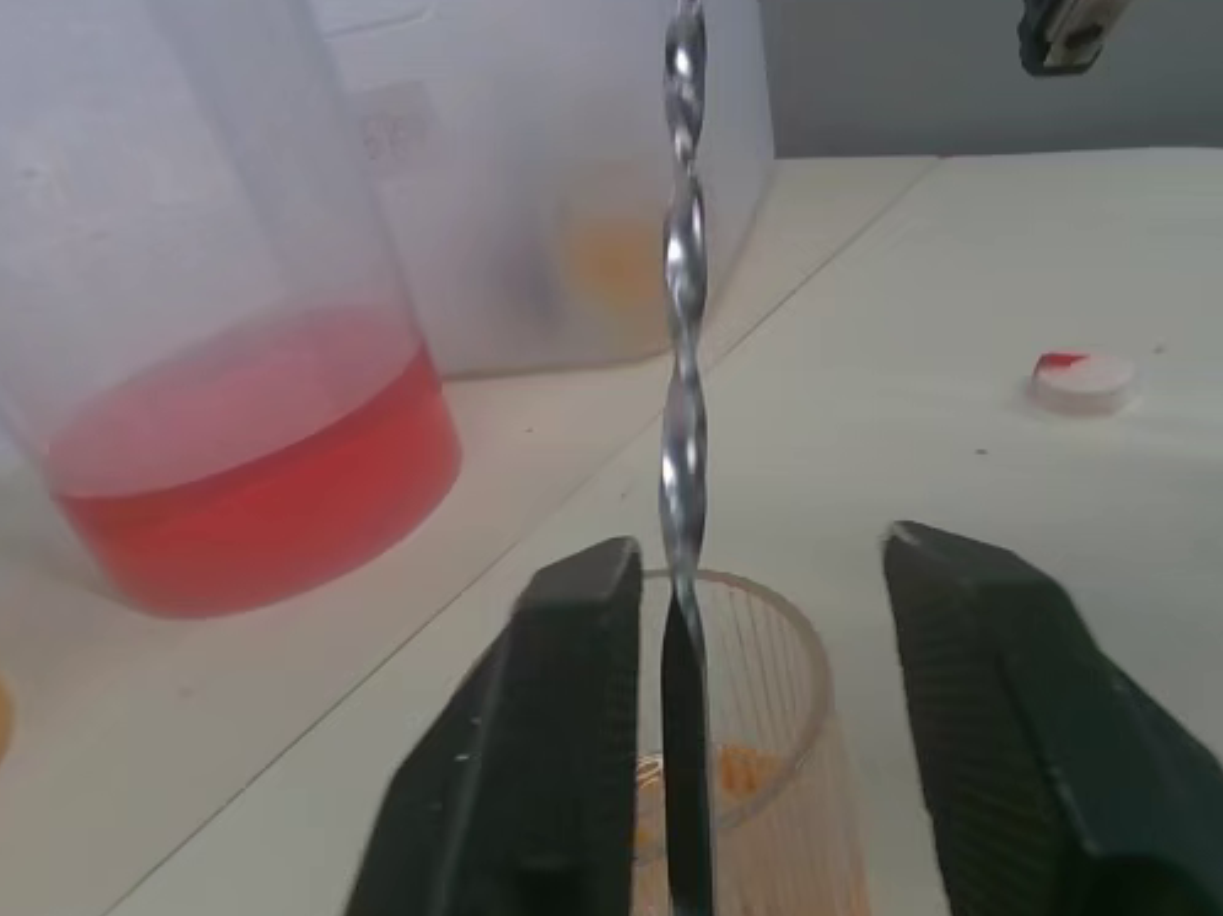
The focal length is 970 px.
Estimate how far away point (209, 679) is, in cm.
36.3
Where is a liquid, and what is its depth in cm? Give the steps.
Pixel: (261, 462)
Opposite edges: (92, 549), (434, 378)
Apparent span = sqrt((434 - 92)^2 + (549 - 378)^2) = 382 px
True span: about 15.1 cm
Depth = focal length * true span / apparent span = 970 * 15.1 / 382 = 38.3 cm
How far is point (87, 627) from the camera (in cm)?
41.5
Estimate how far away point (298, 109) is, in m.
0.352
